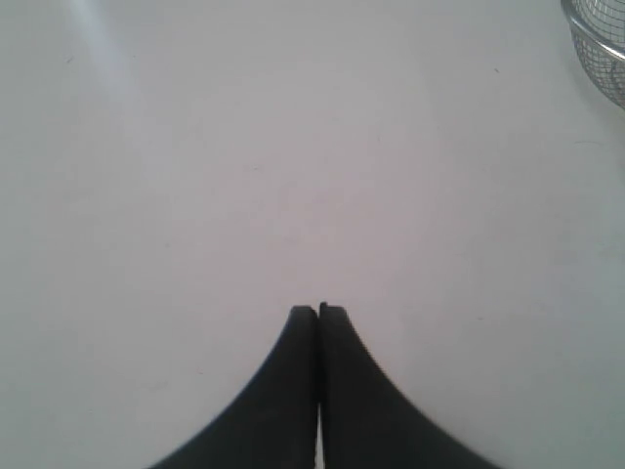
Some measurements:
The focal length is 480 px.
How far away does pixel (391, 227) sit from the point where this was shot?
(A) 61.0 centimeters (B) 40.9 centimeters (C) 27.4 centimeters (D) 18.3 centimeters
(C) 27.4 centimeters
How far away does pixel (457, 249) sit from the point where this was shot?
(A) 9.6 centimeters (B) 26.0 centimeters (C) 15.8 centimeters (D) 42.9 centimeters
(B) 26.0 centimeters
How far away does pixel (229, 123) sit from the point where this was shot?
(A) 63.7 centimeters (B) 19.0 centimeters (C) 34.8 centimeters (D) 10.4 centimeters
(C) 34.8 centimeters
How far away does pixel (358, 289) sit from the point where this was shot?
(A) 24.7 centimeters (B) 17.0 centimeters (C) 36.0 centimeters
(A) 24.7 centimeters
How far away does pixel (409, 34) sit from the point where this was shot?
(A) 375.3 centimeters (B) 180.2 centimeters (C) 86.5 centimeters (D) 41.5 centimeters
(D) 41.5 centimeters
